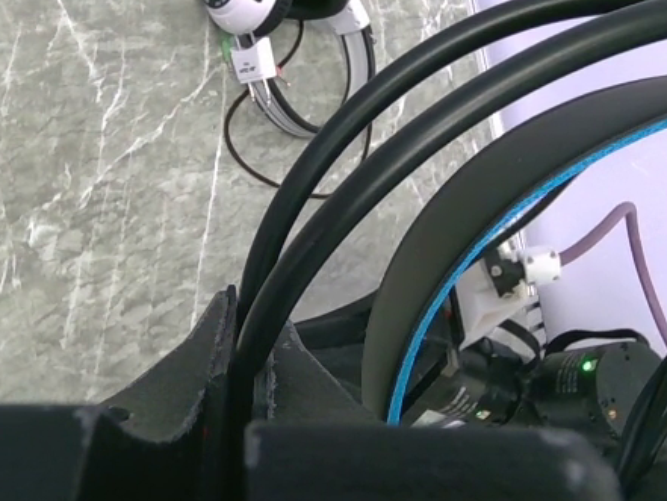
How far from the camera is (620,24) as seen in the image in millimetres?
92

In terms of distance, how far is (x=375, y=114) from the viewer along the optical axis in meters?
0.12

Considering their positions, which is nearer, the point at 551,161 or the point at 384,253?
the point at 551,161

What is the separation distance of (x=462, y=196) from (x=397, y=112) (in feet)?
1.91

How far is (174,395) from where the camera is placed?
0.08 meters

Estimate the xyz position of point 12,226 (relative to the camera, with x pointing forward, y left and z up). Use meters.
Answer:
(0.424, 0.242, 0.018)

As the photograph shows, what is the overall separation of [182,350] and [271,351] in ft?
0.05

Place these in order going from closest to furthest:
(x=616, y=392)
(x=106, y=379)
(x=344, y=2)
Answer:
(x=616, y=392) → (x=106, y=379) → (x=344, y=2)

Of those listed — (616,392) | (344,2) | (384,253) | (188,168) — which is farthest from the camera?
(384,253)

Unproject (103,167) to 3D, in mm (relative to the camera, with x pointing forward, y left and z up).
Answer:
(471, 189, 68)

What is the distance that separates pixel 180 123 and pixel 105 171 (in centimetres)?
8.4

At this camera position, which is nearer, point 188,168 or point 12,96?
point 12,96

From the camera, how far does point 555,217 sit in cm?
83.2

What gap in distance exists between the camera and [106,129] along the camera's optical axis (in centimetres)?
47.4

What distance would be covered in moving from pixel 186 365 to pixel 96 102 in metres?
0.44

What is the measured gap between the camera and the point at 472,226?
115mm

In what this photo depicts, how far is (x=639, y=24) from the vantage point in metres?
0.09

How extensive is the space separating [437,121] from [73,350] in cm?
42.8

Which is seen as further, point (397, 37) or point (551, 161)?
point (397, 37)

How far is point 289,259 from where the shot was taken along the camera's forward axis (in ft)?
0.32

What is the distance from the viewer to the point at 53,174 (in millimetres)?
446

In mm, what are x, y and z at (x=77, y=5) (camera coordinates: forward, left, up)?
(466, 211, 203)

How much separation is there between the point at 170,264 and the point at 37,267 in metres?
0.11
